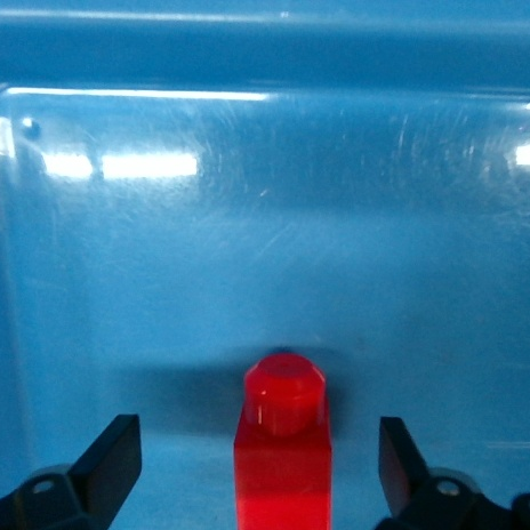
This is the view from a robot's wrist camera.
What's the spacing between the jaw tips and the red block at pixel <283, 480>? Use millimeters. 30 millimeters
